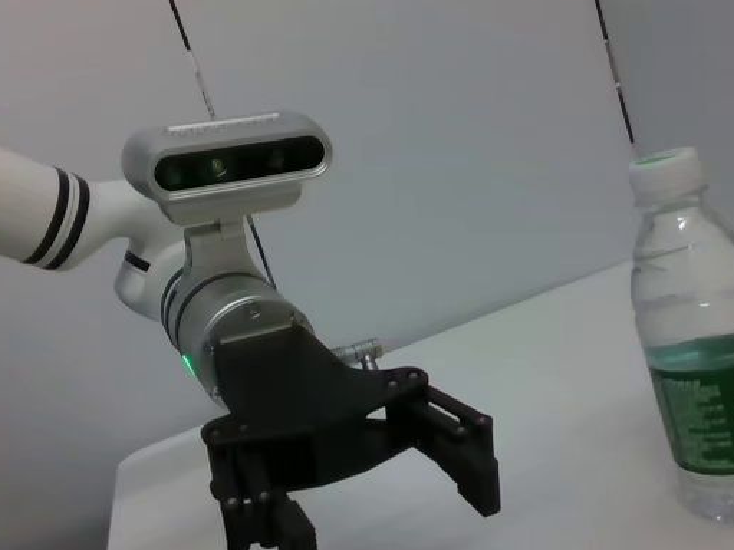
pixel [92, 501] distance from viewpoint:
86.2 centimeters
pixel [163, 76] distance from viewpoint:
81.8 centimeters
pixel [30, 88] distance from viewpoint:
79.6 centimeters
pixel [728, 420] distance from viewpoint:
40.0 centimeters
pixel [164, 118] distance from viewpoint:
82.5 centimeters
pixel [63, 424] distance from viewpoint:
84.4 centimeters
